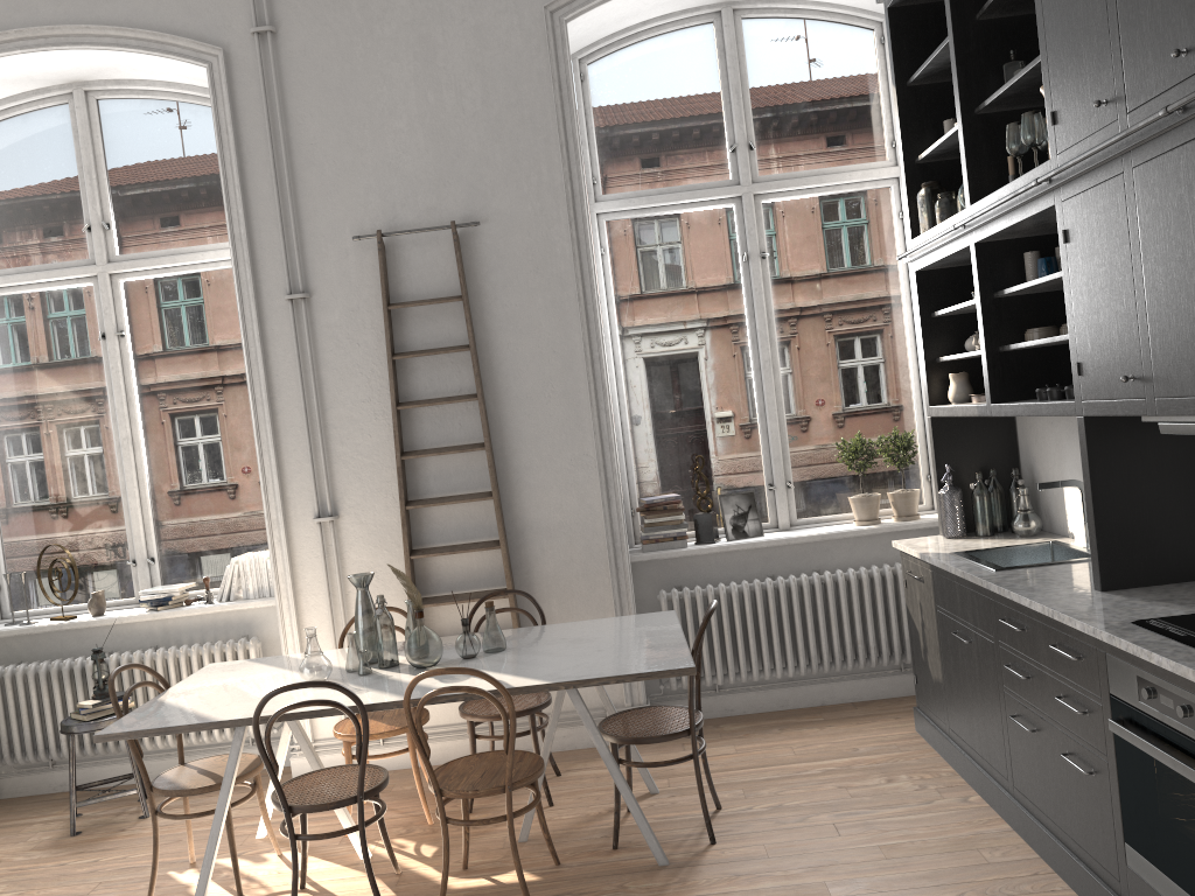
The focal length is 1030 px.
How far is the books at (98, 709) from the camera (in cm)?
524.0
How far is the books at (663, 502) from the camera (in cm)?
572.7
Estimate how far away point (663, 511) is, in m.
5.720
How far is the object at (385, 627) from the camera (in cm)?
432.7
